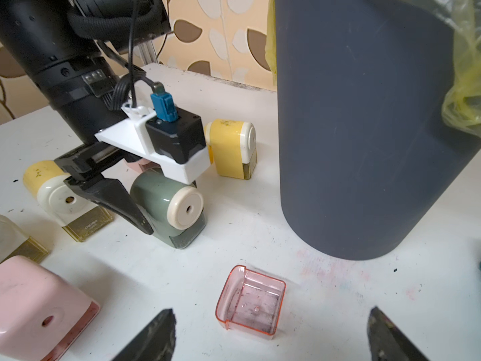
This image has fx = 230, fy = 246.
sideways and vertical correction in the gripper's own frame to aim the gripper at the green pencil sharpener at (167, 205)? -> Left: 11.3 centimeters / down: 2.6 centimeters.
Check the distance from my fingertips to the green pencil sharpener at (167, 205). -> Roughly 18.8 centimeters.
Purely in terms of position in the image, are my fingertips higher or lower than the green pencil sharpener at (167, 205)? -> Lower.
